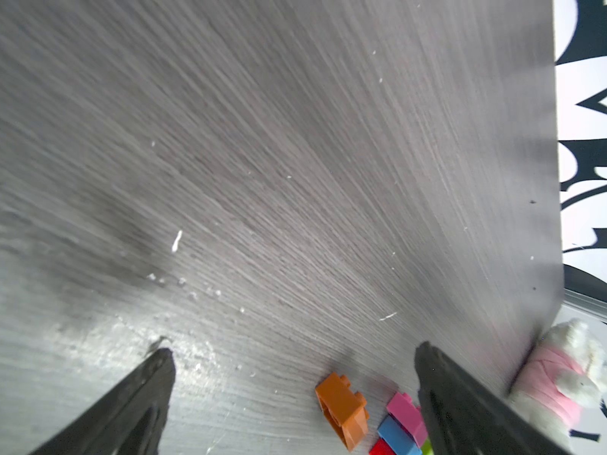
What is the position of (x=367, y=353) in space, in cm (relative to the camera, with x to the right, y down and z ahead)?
(5.5, 10.2, 22.5)

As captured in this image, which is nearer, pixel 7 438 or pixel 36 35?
pixel 36 35

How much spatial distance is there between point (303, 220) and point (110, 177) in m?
0.095

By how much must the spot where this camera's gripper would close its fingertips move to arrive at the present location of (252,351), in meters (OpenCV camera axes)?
(-0.026, 0.021, 0.056)

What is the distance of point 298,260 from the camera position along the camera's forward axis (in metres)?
0.156

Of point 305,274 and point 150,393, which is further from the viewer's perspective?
point 305,274

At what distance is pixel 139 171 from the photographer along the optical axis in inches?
3.86

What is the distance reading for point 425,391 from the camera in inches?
3.89

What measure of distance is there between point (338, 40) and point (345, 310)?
0.535ft

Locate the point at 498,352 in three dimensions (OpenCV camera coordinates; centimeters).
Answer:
(32.9, 19.8, 45.5)

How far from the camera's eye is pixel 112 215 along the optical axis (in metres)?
0.096

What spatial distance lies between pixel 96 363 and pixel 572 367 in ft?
2.504

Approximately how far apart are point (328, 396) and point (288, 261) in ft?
0.347

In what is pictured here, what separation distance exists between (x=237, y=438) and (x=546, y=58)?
1.505 ft

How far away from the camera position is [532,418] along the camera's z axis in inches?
20.02

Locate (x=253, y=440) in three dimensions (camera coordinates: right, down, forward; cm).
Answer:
(-3.4, 13.2, 17.1)

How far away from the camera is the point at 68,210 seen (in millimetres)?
88

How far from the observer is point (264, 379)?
0.537 ft

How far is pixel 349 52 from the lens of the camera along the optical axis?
5.58 inches

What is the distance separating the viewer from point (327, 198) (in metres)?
0.158

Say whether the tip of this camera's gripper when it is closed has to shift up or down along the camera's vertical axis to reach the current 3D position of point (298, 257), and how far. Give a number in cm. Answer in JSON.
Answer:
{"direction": "up", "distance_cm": 3.1}

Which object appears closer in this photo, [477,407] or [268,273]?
[477,407]

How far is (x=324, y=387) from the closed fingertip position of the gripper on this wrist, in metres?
0.117

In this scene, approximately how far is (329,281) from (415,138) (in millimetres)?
118

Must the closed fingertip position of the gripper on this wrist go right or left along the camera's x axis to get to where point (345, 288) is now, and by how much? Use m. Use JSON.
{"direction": "right", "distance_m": 0.035}
